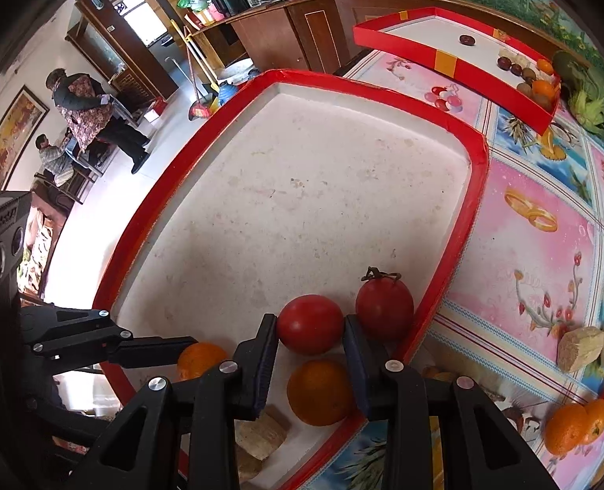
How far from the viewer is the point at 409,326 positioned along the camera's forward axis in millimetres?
104

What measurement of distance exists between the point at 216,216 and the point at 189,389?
0.131 metres

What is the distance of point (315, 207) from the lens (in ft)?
0.514

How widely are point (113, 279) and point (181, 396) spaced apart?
15.4cm

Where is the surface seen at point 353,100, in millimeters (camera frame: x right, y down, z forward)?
(41, -121, 173)

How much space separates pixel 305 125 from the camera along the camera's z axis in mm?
186

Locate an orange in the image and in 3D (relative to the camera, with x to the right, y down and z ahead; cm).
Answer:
(199, 360), at (-5.5, 6.1, 11.1)

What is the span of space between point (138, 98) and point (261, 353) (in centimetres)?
410.9

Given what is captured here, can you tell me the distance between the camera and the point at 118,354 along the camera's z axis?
96mm

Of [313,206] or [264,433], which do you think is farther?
[313,206]

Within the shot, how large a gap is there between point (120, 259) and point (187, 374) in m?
0.119

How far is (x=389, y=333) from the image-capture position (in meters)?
0.103

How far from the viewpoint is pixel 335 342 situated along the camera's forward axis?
10.6 cm

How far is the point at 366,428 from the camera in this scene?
10.5 centimetres

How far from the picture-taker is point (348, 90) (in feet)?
0.550

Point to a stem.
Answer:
(376, 274)

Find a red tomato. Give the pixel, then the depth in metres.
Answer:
(310,324), 0.102 metres

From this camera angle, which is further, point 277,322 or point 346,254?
point 346,254

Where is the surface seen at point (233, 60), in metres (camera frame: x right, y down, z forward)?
(-0.544, -1.459, 1.441)
